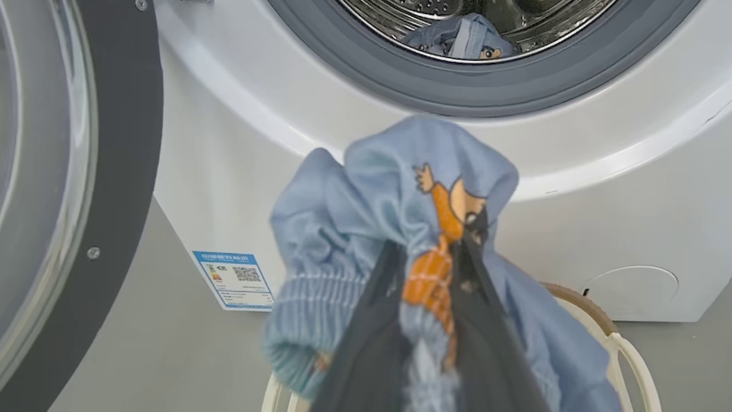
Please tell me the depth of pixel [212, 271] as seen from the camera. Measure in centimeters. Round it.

49 cm.

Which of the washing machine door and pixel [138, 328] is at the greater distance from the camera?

Pixel [138, 328].

